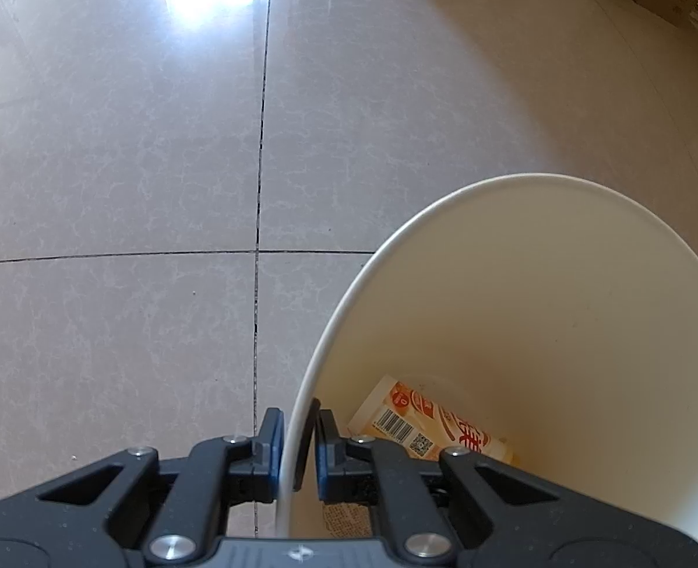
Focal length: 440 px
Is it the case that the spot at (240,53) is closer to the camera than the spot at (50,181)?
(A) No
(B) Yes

(A) No

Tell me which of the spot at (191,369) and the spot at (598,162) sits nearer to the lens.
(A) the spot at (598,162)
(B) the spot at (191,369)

(B) the spot at (191,369)

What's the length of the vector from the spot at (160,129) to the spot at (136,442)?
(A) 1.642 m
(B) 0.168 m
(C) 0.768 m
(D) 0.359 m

(D) 0.359 m

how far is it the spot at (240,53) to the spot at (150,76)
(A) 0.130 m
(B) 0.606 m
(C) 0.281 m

(A) 0.130 m

